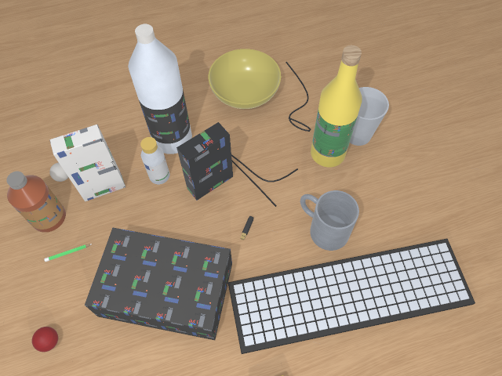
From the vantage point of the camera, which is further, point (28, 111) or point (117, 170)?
point (28, 111)

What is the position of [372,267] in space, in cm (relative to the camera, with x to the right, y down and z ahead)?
(22.8, 15.0, 91.7)

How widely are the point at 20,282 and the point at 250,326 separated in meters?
0.446

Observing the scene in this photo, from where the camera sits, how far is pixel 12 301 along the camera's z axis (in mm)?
906

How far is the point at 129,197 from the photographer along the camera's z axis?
1010 mm

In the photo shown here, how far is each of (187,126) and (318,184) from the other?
30.0cm

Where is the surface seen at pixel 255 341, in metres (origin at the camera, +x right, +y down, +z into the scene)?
(0.008, 0.269, 0.854)

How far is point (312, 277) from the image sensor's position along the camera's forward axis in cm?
90.6

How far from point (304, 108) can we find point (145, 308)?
0.573m

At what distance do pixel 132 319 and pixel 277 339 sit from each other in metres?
0.255

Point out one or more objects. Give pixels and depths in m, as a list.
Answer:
- cup (369, 110): 1.047 m

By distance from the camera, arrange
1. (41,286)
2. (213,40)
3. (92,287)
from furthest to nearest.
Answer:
(213,40), (41,286), (92,287)

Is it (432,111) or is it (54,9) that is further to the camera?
(54,9)

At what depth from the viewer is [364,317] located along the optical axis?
34.23 inches

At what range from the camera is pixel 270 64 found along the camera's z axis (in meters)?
1.130

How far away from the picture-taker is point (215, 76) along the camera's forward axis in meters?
1.125

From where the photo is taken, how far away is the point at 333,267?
3.002ft

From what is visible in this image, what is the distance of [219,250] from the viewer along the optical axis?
0.865 meters
